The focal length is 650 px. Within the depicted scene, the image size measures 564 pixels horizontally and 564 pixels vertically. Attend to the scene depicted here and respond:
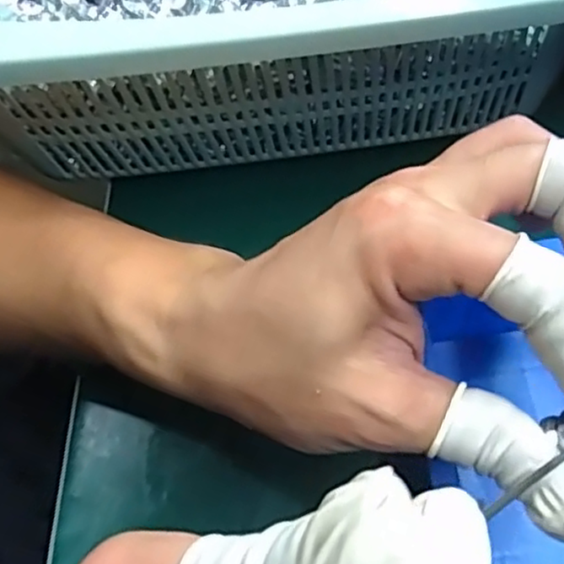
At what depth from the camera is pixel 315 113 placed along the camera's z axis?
0.913ft

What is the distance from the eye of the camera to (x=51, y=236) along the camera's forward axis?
0.243 m

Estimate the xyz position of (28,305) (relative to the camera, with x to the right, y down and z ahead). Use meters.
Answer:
(-0.083, 0.005, 0.240)

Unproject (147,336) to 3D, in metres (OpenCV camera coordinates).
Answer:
(-0.038, 0.014, 0.207)

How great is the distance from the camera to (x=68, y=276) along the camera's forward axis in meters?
0.229

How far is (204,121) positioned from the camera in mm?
280

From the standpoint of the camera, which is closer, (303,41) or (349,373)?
(349,373)

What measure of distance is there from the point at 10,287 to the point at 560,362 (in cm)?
18.3

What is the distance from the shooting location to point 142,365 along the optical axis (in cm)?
20.7

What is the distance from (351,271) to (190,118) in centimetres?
14.3

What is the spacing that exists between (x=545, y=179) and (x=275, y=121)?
14.6cm

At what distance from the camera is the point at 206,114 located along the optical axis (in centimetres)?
27.5

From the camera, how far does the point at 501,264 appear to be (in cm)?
14.9

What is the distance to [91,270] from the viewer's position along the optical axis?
224 mm

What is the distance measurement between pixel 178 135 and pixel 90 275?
91mm

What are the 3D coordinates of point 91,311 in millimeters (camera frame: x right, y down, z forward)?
(-57, 7, 220)

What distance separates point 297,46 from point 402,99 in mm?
81

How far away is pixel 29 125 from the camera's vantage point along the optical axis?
0.929ft

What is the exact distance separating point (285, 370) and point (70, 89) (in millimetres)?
154
